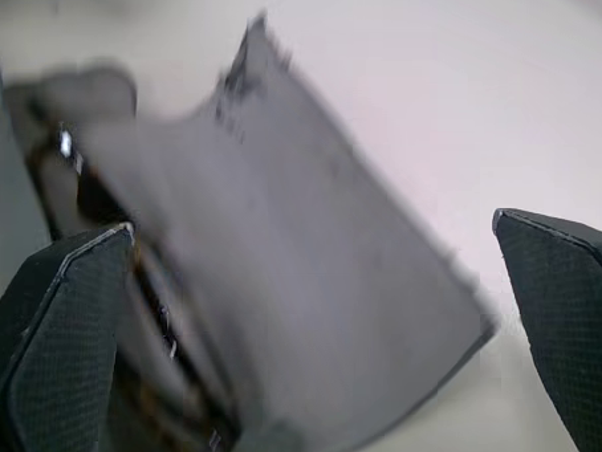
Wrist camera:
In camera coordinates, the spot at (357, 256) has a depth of 0.17 m.
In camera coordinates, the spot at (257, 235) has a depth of 0.17 m.
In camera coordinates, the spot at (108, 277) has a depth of 0.09 m.
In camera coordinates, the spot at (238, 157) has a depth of 0.20 m.
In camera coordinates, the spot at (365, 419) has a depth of 0.14 m.
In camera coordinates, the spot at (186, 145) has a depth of 0.20 m.
